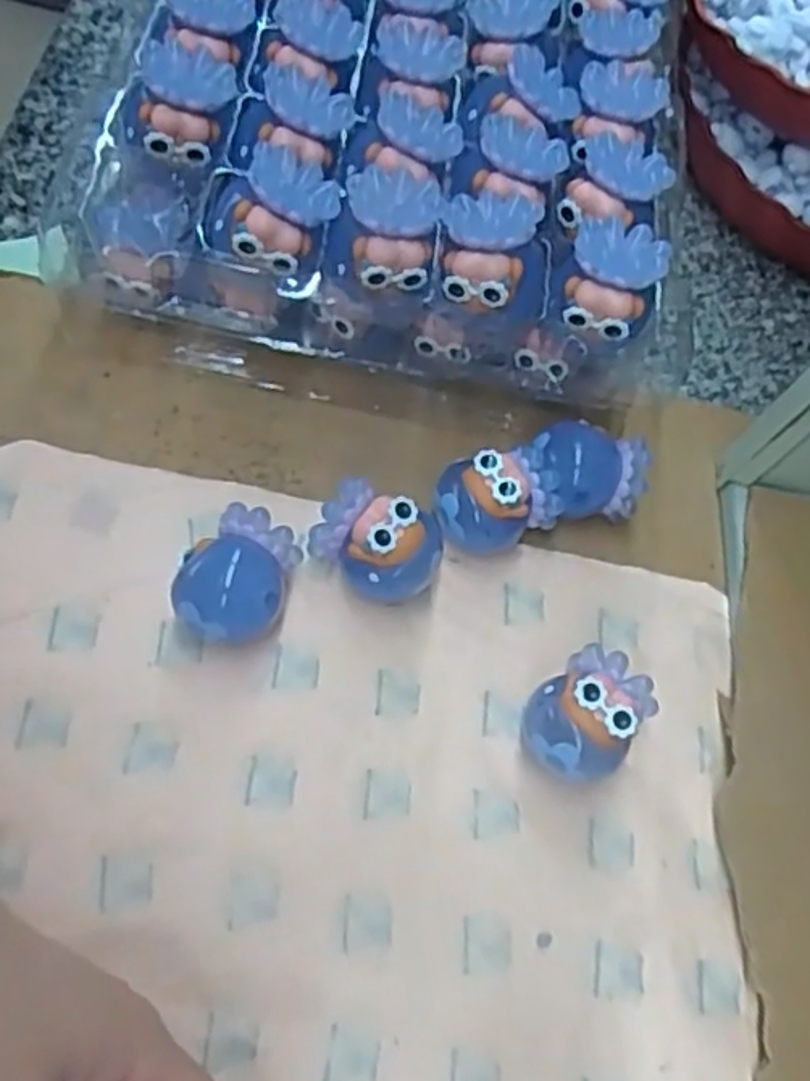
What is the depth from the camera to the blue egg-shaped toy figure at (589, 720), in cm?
35.5
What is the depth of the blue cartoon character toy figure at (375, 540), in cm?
37.1
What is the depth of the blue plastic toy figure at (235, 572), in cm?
35.7
